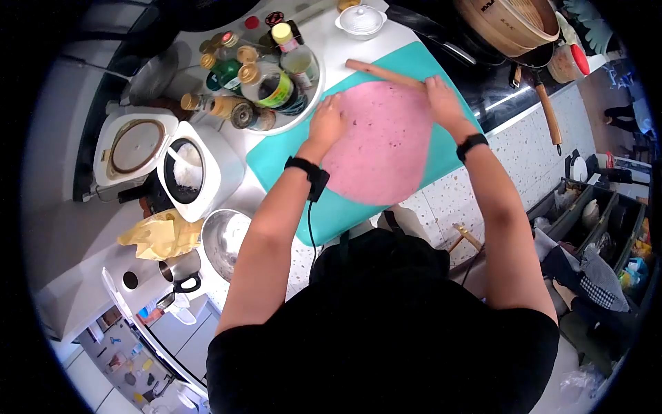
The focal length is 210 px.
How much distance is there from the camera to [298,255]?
1.53m

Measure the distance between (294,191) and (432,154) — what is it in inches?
14.75

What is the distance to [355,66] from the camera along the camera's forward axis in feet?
1.48

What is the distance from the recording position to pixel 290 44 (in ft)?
0.93

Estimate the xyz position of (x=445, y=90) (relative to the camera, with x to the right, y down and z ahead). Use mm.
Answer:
(224, -255, 375)

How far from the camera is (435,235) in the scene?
1407 millimetres

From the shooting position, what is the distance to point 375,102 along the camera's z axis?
0.49 m

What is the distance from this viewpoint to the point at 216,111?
37.0 centimetres

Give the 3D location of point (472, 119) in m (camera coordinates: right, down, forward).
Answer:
(0.348, -0.236, 0.458)

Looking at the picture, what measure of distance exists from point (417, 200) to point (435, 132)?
92.8 centimetres

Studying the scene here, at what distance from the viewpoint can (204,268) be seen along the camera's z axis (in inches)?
27.65

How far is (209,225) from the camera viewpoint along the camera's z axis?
0.55m

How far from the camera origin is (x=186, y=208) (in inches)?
17.96

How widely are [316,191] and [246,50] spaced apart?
29.2 centimetres

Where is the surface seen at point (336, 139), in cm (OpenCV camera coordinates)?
(-1.4, -13.6, 41.6)
